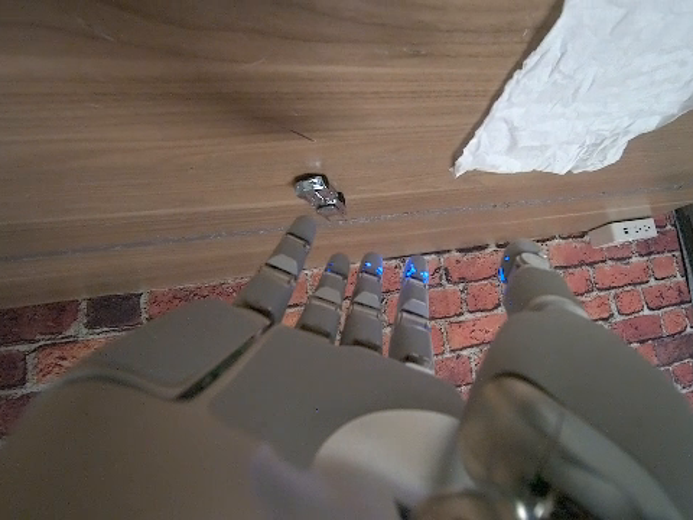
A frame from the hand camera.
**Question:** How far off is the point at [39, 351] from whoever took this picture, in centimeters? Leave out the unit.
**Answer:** 62.2

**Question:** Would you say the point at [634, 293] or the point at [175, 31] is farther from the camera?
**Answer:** point at [634, 293]

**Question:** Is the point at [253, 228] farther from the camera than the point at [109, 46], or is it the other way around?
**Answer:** point at [253, 228]

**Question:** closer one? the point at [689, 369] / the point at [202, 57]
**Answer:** point at [202, 57]

